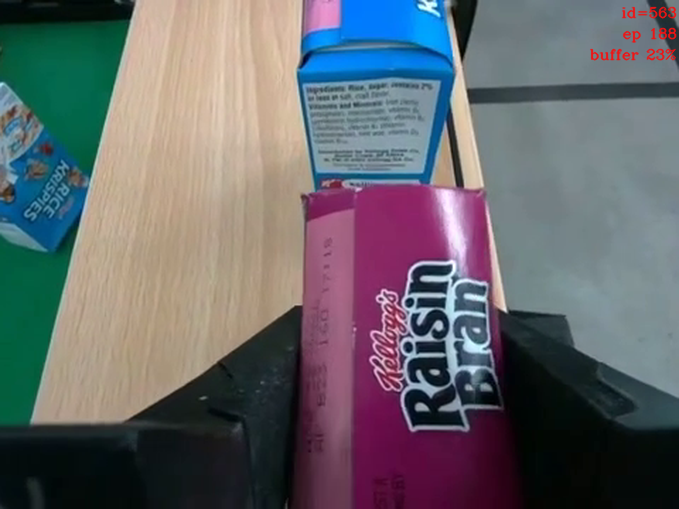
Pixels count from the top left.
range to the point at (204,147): 0.26 metres
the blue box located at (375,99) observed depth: 0.12 metres
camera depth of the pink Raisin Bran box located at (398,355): 0.08 metres
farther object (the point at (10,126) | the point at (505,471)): the point at (10,126)
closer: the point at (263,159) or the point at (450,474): the point at (450,474)
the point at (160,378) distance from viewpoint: 0.21 metres
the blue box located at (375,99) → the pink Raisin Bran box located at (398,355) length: 0.08 metres
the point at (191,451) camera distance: 0.05 metres
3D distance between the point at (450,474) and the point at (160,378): 0.17 metres
